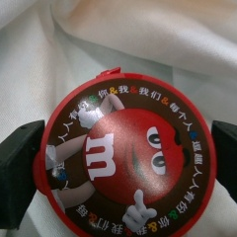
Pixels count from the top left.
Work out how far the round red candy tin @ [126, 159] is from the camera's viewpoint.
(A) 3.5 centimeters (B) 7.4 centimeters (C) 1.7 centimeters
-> (B) 7.4 centimeters
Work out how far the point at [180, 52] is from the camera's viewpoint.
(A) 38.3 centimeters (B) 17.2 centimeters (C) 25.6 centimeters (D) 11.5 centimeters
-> (D) 11.5 centimeters
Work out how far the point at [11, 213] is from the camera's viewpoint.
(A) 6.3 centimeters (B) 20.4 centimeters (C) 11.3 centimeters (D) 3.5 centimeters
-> (A) 6.3 centimeters
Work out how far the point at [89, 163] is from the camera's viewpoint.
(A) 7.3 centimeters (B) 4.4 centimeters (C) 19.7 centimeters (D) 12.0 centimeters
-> (A) 7.3 centimeters
